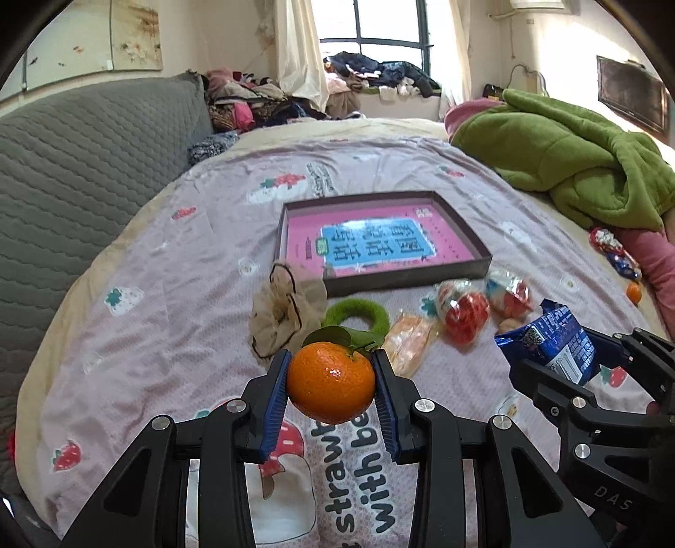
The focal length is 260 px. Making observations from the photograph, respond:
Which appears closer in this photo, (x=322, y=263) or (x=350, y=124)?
(x=322, y=263)

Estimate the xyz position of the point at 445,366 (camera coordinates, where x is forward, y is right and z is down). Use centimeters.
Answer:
(23.0, 10.9, 7.6)

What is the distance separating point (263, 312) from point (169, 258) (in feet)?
0.91

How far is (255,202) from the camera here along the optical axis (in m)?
0.54

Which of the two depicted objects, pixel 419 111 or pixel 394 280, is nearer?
pixel 394 280

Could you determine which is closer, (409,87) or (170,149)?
(170,149)

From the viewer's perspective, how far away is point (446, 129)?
82.3cm

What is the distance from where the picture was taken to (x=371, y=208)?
1.571ft

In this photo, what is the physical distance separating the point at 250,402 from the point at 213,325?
247mm

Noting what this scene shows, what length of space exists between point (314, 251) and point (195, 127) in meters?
1.32

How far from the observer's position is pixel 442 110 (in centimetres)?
225.0

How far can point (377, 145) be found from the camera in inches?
31.35

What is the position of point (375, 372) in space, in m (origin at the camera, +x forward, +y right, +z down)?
(0.101, 0.017, 0.034)

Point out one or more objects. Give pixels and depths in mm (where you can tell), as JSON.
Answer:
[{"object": "shallow dark box", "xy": [464, 239], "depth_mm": 385}, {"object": "grey headboard", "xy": [85, 167]}, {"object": "blue packet", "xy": [548, 341], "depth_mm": 99}, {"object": "green fuzzy ring", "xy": [371, 312]}, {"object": "orange tangerine", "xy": [332, 381], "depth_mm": 94}, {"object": "orange wrapped snack", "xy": [411, 341], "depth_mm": 230}]

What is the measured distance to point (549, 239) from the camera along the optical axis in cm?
37.2

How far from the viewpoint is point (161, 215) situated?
0.56 meters

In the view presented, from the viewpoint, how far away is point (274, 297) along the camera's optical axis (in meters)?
0.28

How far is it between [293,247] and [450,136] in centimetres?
80.3
